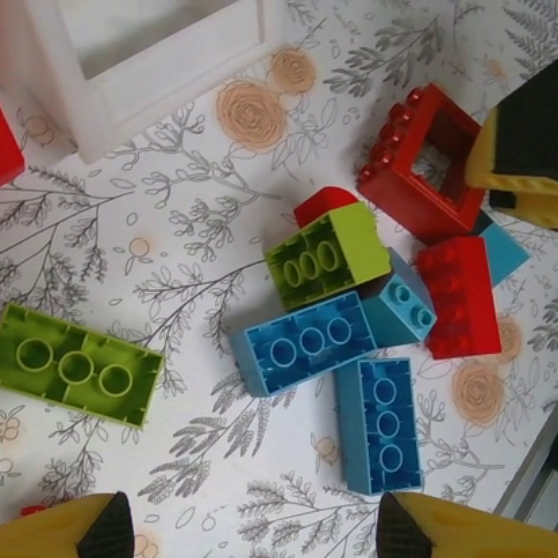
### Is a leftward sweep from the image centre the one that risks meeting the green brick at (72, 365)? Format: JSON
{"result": "yes"}

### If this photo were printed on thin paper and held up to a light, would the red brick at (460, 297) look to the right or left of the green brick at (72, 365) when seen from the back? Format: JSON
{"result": "left"}

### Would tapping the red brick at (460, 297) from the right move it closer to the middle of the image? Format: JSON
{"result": "yes"}

